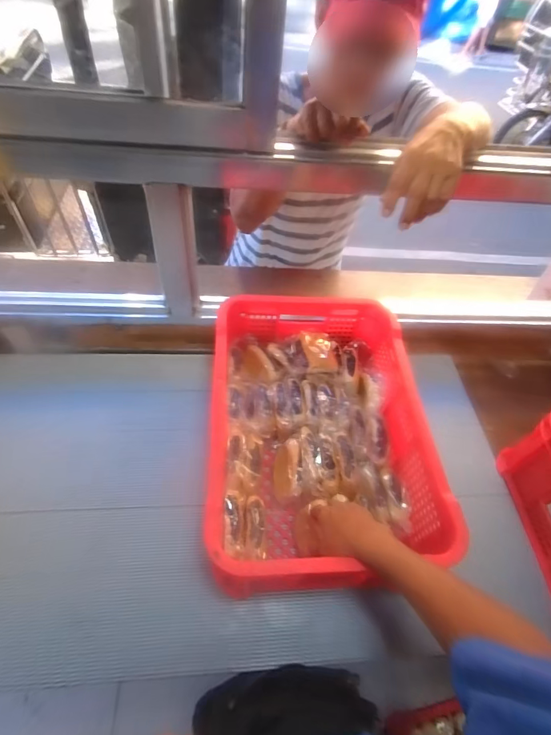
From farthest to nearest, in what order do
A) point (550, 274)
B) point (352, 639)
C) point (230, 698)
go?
point (550, 274)
point (352, 639)
point (230, 698)

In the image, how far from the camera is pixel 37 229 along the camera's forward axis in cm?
191.9

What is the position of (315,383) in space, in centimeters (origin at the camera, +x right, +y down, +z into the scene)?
(8.5, 3.2, 84.5)

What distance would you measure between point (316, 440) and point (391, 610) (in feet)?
0.95

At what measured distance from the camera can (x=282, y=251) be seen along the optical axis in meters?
1.06

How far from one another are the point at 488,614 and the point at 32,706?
1.27 meters

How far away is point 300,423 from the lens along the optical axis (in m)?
0.79

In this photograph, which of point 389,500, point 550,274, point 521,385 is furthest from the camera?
point 521,385

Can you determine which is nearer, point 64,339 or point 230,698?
point 230,698

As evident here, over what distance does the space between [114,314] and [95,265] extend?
224 millimetres

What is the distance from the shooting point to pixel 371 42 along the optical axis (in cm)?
64.2

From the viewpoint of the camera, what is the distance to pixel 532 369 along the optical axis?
1.04 m

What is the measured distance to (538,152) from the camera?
72.5 cm

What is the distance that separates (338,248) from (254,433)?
0.60 m

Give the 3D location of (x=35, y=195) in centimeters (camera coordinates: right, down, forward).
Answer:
(-121.9, -87.6, 197.7)

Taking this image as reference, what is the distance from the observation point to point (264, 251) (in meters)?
1.06

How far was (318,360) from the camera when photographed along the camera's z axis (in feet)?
2.71

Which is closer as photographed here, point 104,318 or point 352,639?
point 352,639

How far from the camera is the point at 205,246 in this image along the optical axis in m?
1.97

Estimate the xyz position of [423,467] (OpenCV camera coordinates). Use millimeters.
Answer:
(245, 165, 657)

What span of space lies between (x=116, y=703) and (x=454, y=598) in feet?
3.78

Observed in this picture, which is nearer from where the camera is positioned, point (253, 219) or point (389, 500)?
point (389, 500)

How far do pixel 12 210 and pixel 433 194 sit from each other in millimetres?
1835
